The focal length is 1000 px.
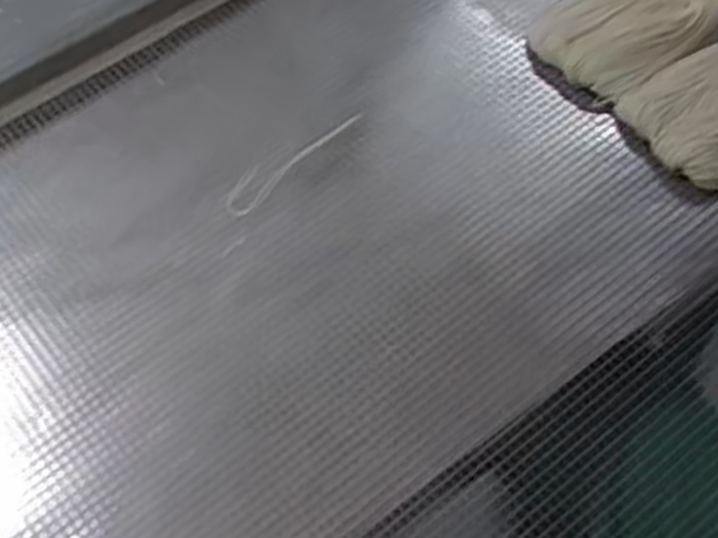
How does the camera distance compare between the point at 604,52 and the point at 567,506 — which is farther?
the point at 604,52

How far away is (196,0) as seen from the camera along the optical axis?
0.791 meters

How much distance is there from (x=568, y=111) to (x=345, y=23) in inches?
7.62

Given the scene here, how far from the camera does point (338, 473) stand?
0.568 m

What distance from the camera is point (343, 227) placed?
0.662 m

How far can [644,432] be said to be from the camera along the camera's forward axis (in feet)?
1.917

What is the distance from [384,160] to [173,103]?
0.515 ft

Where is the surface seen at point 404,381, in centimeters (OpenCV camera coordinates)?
(2.8, 6.8, 60.2)

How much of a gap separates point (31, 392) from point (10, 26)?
0.322 meters

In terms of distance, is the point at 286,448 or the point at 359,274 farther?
the point at 359,274

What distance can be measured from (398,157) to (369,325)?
131mm

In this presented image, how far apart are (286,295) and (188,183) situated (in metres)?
0.113

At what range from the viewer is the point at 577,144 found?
68.4cm

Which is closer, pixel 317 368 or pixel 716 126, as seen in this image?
pixel 317 368

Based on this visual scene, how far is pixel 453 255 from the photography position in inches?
25.65

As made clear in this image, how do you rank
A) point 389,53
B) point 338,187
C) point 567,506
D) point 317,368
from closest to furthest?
point 567,506
point 317,368
point 338,187
point 389,53

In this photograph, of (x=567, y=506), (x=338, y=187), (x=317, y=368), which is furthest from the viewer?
(x=338, y=187)

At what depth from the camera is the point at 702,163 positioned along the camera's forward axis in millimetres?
668

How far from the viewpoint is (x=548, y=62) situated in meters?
0.730

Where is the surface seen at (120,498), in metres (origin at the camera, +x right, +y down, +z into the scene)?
(-0.135, 0.130, 0.564)

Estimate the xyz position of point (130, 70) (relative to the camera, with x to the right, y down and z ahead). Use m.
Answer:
(-0.167, -0.145, 0.733)

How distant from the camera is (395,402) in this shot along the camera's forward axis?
592mm
